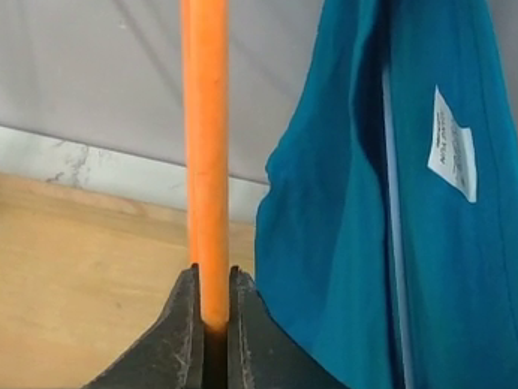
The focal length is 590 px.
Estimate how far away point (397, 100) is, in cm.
20.9
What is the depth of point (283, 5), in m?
0.41
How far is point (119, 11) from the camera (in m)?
0.46
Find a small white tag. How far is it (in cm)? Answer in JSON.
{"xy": [454, 148], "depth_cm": 16.5}
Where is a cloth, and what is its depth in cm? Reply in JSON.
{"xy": [406, 21], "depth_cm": 21.0}
